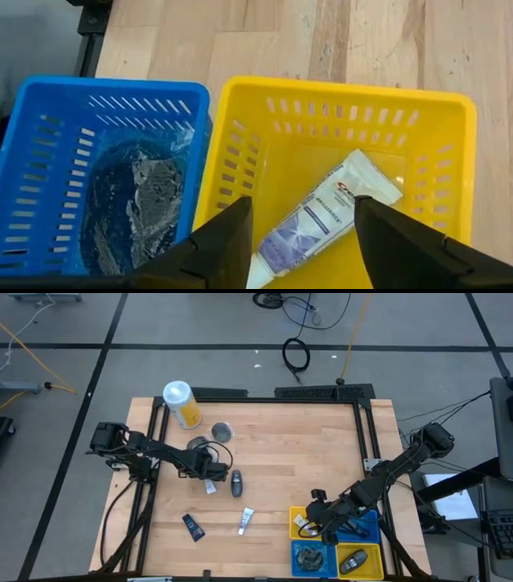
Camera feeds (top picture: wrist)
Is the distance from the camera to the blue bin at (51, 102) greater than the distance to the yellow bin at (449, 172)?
yes

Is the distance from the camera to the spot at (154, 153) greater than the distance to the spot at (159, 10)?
no

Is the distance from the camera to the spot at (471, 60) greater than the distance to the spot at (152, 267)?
yes

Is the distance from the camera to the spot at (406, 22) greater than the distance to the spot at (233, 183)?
yes

